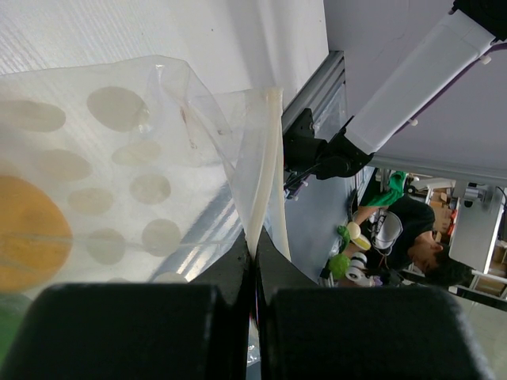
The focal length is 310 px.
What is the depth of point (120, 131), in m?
0.296
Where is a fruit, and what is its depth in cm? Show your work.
Pixel: (28, 233)
Opposite edges: (36, 188), (36, 285)
Size in the image = 285 - 188 = 97 px
Real size ~ 8.0 cm
Depth = focal length * real size / size in the image = 310 * 8.0 / 97 = 25.6 cm
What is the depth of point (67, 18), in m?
0.227
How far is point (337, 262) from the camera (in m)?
0.933
